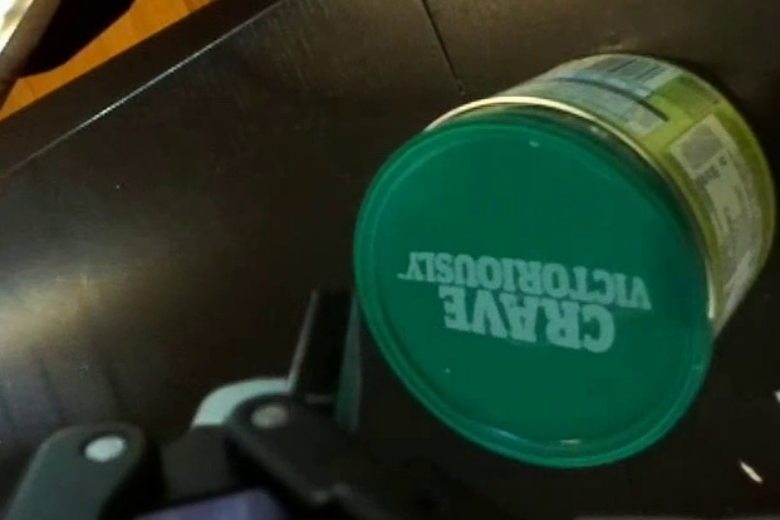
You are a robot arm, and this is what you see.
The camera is 25 cm above the tabletop.
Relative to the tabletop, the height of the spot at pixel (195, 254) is 0 cm.
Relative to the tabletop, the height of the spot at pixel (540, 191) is 7 cm.
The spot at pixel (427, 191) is 7 cm above the tabletop.
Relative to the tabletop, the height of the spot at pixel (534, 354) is 7 cm.
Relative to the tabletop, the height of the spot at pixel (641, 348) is 7 cm.
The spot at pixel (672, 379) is 7 cm above the tabletop.
